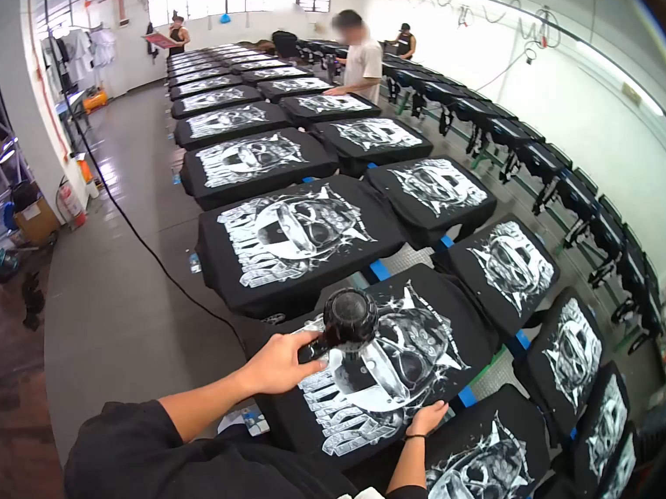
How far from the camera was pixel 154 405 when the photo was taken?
284 millimetres

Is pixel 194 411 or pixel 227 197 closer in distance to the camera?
pixel 194 411

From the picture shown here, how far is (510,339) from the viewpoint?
76.2cm

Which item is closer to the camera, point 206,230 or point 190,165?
point 206,230

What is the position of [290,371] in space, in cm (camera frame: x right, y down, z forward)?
(-5.5, 16.8, 33.9)

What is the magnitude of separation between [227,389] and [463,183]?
133.7cm

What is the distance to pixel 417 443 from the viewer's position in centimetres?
46.0

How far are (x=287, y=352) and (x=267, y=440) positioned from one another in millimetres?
330

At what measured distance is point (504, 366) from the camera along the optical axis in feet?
5.20

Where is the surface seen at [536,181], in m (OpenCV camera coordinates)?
(2.122, -0.688, 2.104)

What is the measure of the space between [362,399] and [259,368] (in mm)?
356

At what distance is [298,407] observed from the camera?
532 mm

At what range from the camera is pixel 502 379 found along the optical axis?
1423 millimetres

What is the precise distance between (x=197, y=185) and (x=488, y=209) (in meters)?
1.39

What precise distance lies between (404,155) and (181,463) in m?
1.51

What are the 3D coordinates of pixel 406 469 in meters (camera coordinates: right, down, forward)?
(0.165, 0.446, 0.398)

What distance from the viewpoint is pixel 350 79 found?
1800 mm

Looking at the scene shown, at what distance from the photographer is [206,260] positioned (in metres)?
0.76

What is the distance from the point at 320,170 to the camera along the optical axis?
1.19 m

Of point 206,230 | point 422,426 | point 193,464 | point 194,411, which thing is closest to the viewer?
point 193,464

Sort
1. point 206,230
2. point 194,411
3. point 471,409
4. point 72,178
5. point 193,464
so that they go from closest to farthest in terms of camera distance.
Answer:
1. point 193,464
2. point 194,411
3. point 471,409
4. point 206,230
5. point 72,178

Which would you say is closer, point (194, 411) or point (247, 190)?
point (194, 411)

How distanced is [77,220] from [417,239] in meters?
2.87
